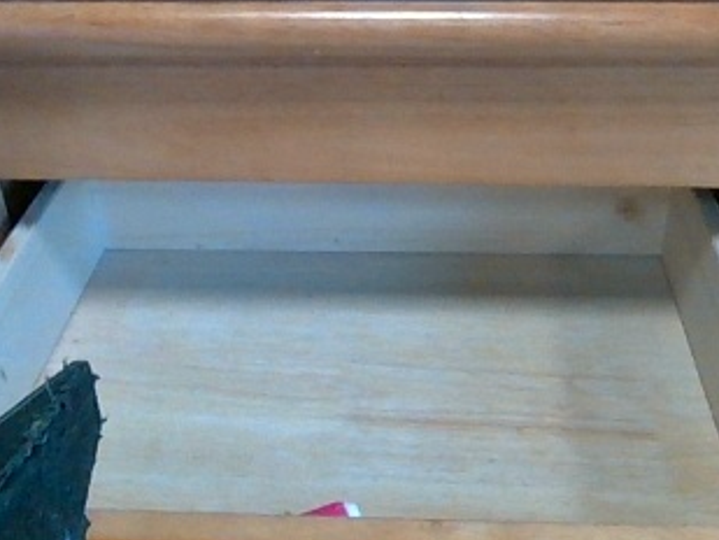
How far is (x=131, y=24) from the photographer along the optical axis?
362 millimetres

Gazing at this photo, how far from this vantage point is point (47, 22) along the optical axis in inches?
14.38

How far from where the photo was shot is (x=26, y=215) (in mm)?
466

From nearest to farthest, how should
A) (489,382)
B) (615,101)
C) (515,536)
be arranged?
(515,536)
(615,101)
(489,382)

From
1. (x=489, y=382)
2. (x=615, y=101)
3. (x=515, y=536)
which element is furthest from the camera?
(x=489, y=382)

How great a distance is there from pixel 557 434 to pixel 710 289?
0.102 meters

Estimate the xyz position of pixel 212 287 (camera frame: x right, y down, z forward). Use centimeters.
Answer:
(-8.3, 0.9, 53.4)

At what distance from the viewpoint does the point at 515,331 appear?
496 mm

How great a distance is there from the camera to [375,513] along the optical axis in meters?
0.410

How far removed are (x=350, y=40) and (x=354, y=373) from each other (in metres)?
0.185

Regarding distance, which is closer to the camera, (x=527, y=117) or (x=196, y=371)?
(x=527, y=117)

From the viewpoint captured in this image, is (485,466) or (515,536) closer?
(515,536)

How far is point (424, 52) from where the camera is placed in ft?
1.181

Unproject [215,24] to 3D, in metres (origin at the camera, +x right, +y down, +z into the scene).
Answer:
(-0.057, -0.097, 0.360)

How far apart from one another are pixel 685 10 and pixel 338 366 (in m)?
0.243

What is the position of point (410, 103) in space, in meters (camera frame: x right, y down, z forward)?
(0.022, -0.071, 0.388)

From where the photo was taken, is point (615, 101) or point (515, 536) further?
point (615, 101)

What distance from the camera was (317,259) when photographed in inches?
21.63

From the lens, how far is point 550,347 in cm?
48.4

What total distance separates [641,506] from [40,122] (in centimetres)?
31.0

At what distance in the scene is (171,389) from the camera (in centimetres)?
47.2
